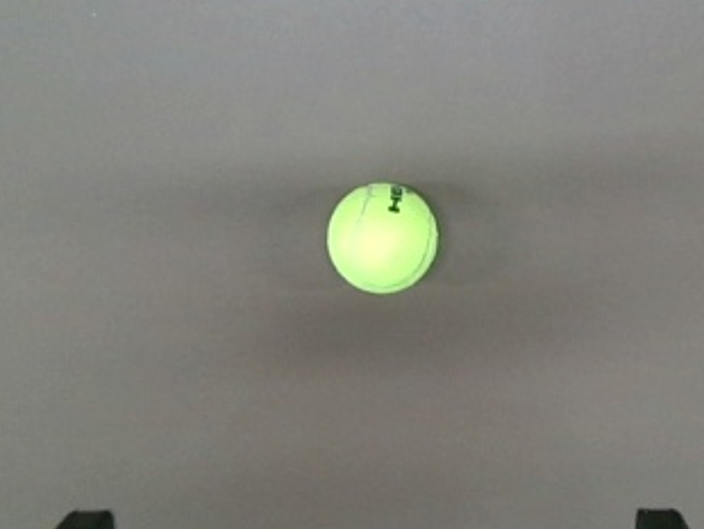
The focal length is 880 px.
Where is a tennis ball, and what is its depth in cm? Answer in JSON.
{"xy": [384, 225], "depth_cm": 49.4}
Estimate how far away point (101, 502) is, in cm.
60.2
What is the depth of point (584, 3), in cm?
53.5
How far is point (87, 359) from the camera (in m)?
0.58
